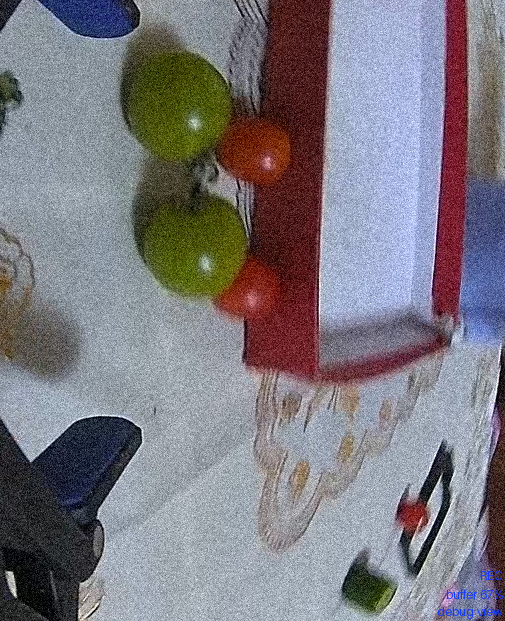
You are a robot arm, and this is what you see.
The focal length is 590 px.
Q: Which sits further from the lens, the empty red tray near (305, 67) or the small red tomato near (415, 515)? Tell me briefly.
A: The small red tomato is deeper.
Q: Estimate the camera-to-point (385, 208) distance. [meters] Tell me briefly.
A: 0.345 meters, roughly.
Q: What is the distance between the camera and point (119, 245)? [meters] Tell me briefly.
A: The camera is 0.187 meters from point (119, 245).
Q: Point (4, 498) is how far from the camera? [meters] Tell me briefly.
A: It's about 0.068 meters away.
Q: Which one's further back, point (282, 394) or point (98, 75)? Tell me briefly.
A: Point (282, 394), it's more distant.
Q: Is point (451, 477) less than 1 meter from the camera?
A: yes
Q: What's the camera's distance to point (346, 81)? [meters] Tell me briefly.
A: Depth: 0.292 meters.
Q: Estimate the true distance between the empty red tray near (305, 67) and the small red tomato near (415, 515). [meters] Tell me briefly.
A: approx 0.371 meters
